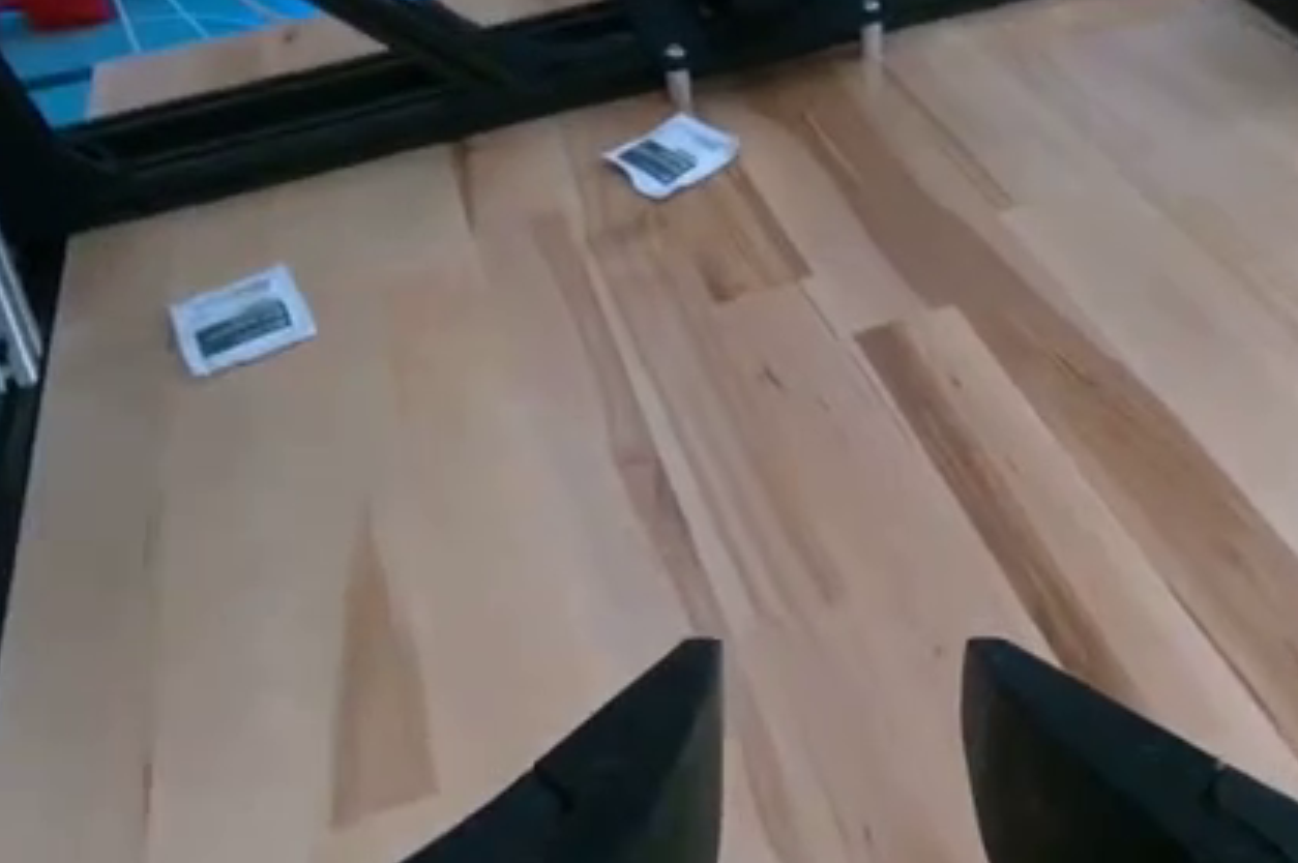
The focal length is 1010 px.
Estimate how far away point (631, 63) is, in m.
0.512
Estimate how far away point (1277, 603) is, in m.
0.302
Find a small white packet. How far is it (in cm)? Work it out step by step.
Pixel: (249, 318)
Edges: (177, 345), (302, 299)
Size in the image = √((302 - 177)² + (345 - 299)²) = 133 px
Physical size ≈ 5.3 cm
Distance from the camera = focal length × physical size / size in the image = 1010 × 5.3 / 133 = 40.2 cm
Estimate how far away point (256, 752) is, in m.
0.295
